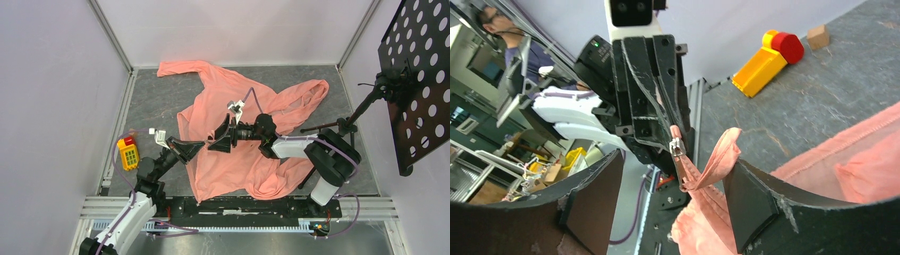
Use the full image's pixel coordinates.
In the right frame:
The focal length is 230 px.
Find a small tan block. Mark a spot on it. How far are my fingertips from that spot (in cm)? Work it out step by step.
Where the fingertips would meet: pixel (671, 154), depth ≈ 15.0 cm
Small tan block: pixel (818, 36), depth ≈ 42.4 cm
Ahead = object depth − fingertip depth = 42.4 − 15.0 = 27.4 cm
Right of the fingertips ≈ 27.1 cm
Down from the fingertips ≈ -18.8 cm
Distance = √(ahead² + right² + down²) = √(27.4² + 27.1² + (-18.8)²) = 42.9 cm
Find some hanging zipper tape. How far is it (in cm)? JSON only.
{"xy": [689, 172], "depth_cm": 15.1}
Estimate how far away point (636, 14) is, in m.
0.227
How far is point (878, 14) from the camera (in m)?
0.397
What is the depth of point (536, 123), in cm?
46.9
